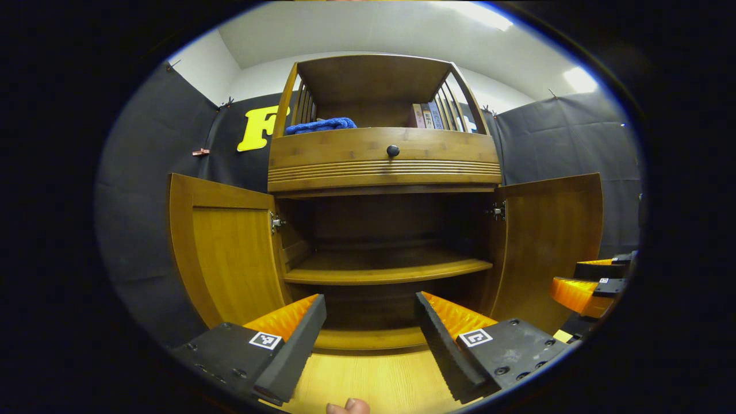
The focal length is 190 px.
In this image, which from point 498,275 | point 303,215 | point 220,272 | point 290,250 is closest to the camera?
point 220,272

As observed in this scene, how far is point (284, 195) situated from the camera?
0.394 m

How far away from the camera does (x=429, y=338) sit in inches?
3.47

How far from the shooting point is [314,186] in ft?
1.246

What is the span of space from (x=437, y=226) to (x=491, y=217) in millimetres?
349

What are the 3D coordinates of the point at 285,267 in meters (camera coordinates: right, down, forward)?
(-0.214, 0.171, 0.425)

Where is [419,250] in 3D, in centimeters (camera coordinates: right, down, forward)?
(19.1, 17.1, 64.2)

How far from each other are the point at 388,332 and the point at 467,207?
1.744 ft

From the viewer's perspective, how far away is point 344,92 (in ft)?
2.232

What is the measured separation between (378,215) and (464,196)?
35.8cm

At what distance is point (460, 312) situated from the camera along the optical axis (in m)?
0.093

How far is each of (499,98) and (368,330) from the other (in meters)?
2.302

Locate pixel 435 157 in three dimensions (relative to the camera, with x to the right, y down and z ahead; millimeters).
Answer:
(154, -135, 380)

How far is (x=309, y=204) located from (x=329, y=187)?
0.367 m

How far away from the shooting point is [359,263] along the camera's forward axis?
0.540 m

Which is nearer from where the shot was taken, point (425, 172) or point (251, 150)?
point (425, 172)

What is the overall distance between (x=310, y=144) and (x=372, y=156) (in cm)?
14.9

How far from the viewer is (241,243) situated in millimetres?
254

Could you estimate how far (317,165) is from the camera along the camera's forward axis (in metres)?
0.383

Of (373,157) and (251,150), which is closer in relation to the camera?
(373,157)

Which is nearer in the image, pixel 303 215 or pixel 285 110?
pixel 285 110

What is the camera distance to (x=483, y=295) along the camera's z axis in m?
0.398

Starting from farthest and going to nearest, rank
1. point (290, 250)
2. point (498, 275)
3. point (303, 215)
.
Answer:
point (303, 215) > point (290, 250) > point (498, 275)
